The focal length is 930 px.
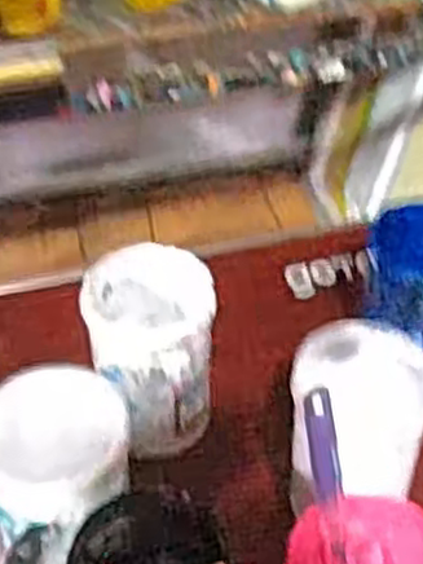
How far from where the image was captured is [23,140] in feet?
5.810

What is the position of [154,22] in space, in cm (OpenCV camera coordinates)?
(-6.8, -31.4, 112.3)

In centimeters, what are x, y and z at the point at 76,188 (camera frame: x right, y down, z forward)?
(-26.0, -18.2, 181.4)

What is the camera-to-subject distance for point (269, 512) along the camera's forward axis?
2.426 ft

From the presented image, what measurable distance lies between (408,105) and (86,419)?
1.040 m

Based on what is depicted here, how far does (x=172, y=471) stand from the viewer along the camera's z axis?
71.9 centimetres

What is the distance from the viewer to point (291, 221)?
69.11 inches

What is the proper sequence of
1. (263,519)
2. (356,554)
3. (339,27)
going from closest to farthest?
(356,554), (263,519), (339,27)

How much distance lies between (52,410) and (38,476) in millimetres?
41

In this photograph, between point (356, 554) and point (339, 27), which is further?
point (339, 27)

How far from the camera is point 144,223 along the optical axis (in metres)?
1.743

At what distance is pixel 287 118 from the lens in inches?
74.70

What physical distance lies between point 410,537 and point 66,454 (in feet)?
0.712

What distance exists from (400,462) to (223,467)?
15.6cm

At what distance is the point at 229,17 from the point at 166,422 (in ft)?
1.961

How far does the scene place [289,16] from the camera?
44.83 inches

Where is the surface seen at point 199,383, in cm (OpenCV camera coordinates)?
(-0.9, 7.8, 71.8)

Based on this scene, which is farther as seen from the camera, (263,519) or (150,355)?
(263,519)

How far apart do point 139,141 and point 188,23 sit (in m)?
0.761

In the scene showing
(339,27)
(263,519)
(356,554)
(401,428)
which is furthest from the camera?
(339,27)

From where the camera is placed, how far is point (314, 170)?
5.774 feet

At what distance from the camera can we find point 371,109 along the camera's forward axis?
1.653 meters
